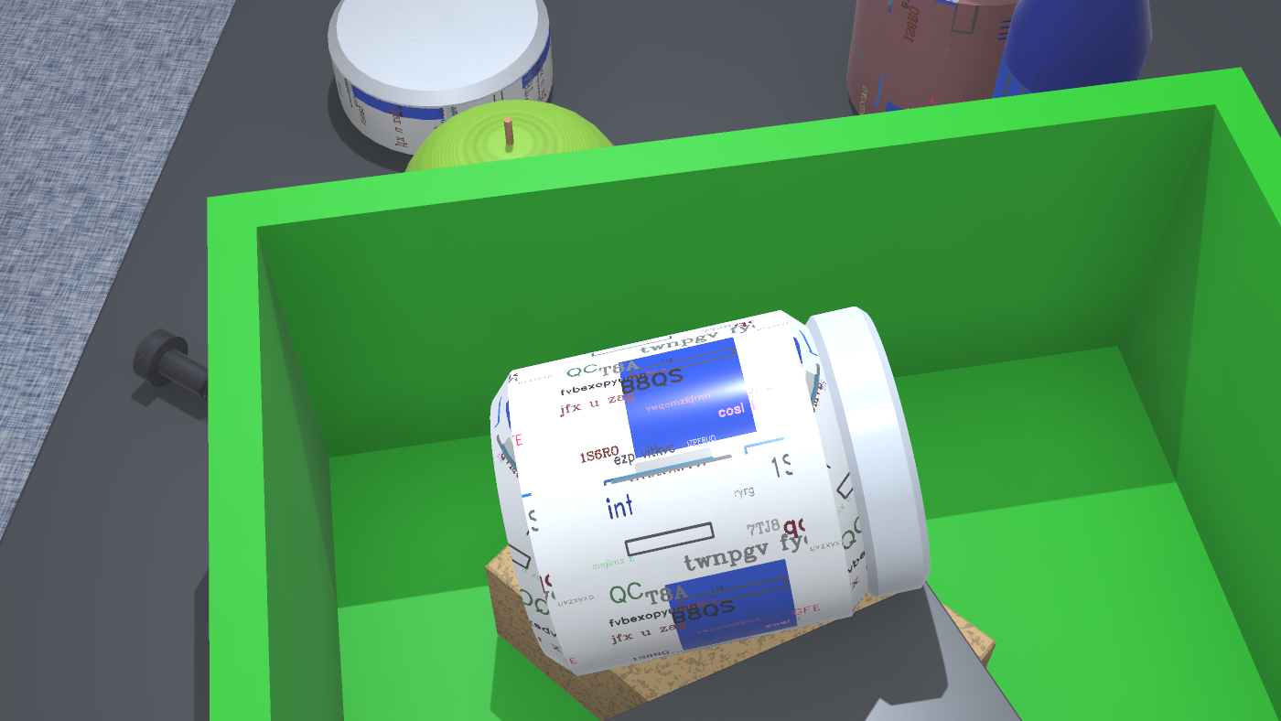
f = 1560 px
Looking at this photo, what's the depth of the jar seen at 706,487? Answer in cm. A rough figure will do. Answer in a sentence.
From the lens, the jar seen at 706,487 is about 35 centimetres away.
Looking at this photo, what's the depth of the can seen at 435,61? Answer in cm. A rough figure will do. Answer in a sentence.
From the lens, the can seen at 435,61 is about 58 centimetres away.
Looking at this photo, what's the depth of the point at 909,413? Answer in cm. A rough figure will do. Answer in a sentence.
From the lens, the point at 909,413 is about 53 centimetres away.
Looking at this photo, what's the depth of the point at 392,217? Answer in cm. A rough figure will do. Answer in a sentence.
From the lens, the point at 392,217 is about 43 centimetres away.
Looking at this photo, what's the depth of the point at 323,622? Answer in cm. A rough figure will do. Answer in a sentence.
From the lens, the point at 323,622 is about 45 centimetres away.
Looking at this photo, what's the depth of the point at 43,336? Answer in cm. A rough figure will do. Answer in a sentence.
From the lens, the point at 43,336 is about 152 centimetres away.
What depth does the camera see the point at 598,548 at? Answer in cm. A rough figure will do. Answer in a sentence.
The point at 598,548 appears at a camera distance of 35 centimetres.
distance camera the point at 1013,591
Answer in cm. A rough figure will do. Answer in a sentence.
In this image, the depth of the point at 1013,591 is roughly 49 centimetres.
